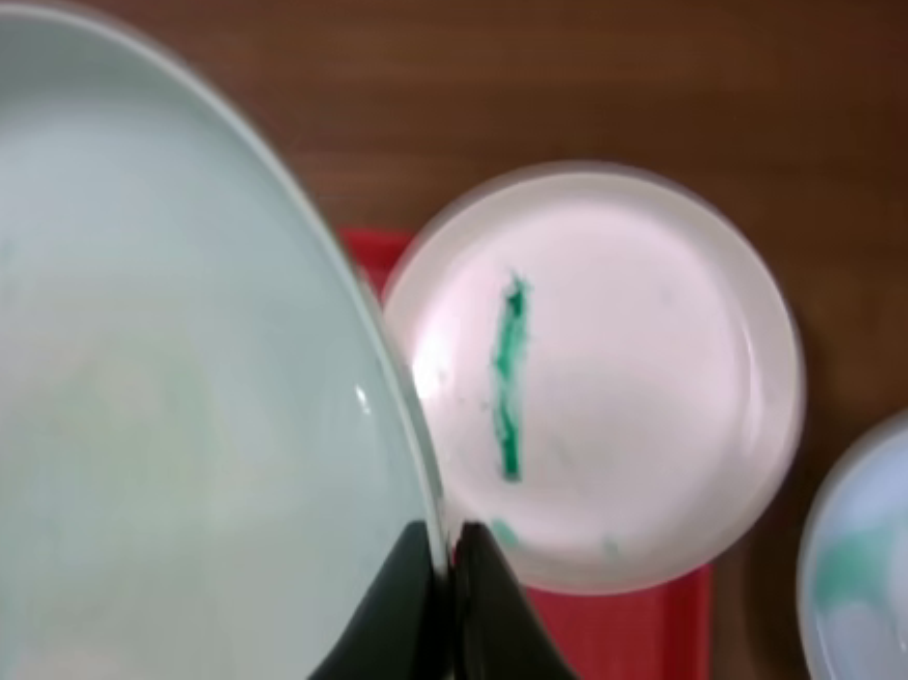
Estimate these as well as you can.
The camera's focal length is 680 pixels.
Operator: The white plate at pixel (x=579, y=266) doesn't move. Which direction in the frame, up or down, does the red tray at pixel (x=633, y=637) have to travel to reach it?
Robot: Up.
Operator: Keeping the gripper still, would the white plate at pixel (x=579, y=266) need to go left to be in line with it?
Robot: Yes.
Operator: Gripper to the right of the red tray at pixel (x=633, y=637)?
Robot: No.
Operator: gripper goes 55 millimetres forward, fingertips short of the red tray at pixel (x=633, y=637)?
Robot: Yes.
